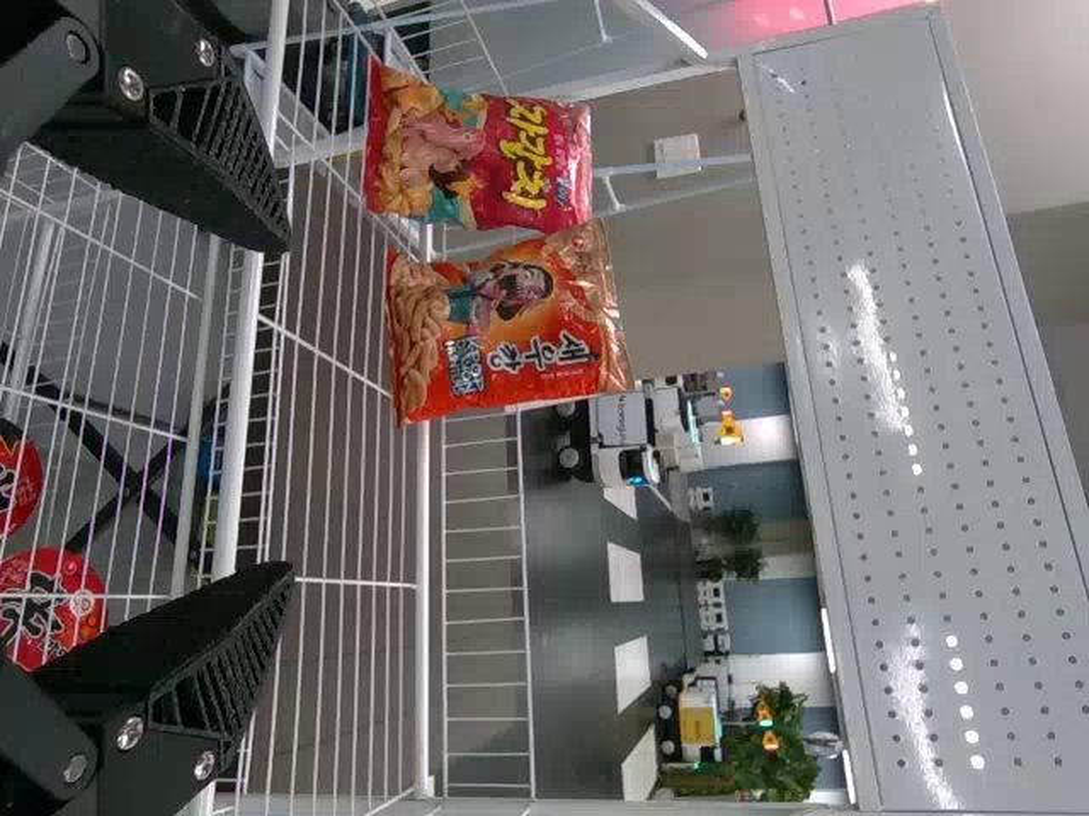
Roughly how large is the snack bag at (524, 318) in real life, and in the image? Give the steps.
Actual size ≈ 20.6 cm
Endpoints: (392, 340), (617, 304)
Size in pixels = √((617 - 392)² + (340 - 304)²) = 228 px
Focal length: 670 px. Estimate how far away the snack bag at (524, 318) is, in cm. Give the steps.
Depth = focal length × actual size / size in pixels = 670 × 20.6 / 228 = 60.5 cm
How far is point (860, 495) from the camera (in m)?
0.532
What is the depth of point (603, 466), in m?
4.632
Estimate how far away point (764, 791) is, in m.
7.007
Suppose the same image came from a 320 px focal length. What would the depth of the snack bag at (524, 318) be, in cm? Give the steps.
Depth = focal length × actual size / size in pixels = 320 × 20.6 / 228 = 28.9 cm
